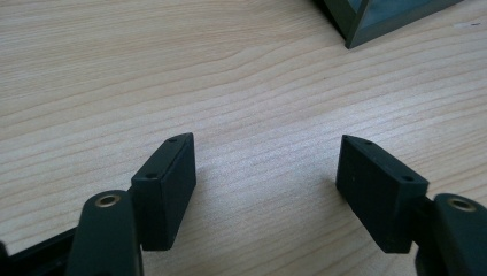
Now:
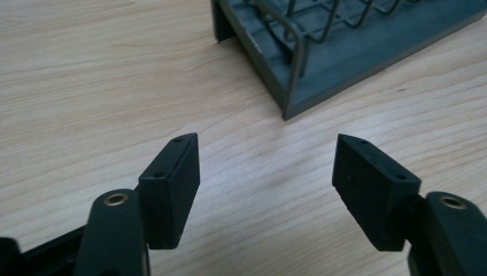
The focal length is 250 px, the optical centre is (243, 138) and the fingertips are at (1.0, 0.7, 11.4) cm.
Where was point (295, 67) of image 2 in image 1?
out of view
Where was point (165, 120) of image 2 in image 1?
[222, 44]
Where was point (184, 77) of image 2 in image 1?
[238, 7]
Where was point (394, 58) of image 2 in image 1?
out of view
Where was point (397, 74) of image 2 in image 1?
[470, 9]
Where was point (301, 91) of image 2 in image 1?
[370, 15]
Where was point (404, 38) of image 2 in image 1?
out of view
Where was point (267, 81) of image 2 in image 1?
[330, 9]
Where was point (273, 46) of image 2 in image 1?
out of view
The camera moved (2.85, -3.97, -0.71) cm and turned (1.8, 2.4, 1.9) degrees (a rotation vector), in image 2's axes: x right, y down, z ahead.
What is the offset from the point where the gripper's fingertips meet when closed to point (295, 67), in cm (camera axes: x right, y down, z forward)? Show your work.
Match in image 1: out of view, so can't triangulate
Estimated depth ≈ 13.1 cm
Right of the camera = (x - centre x) · depth / focal length = (295 - 243) · 13.1 / 250 = 2.7 cm
Down from the camera = (y - centre y) · depth / focal length = (67 - 138) · 13.1 / 250 = -3.7 cm
Offset = (right, down, depth) - fingertips = (2.7, -3.7, 13.1) - (1.0, 0.7, 11.4) = (1.7, -4.4, 1.7) cm
Between the fingers? no
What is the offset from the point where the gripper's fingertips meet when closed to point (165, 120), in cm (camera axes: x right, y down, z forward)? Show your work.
Match in image 1: (222, 44)
Lens distortion: small
Without the rotation = (222, 44) rotated by (-1.8, -2.4, -1.9) degrees = (209, 53)
Disparity in y = 53 - 120 = -67 px
Pixels from centre = 53 - 138 = -85 px
Depth = (focal length · move down - pixels from centre · move ahead) / disparity = (250 · (-3.97) - (-85) · (-0.71)) / (-67) = (-992.5 - 60.35) / (-67) = -1052.85 / (-67) = 15.7 cm
Right of the camera = (x - centre x) · depth / focal length = (165 - 243) · 15.7 / 250 = -4.9 cm
Down from the camera = (y - centre y) · depth / focal length = (120 - 138) · 15.7 / 250 = -1.1 cm
Offset = (right, down, depth) - fingertips = (-4.9, -1.1, 15.7) - (1.0, 0.7, 11.4) = (-5.9, -1.8, 4.3) cm
Between the fingers? no
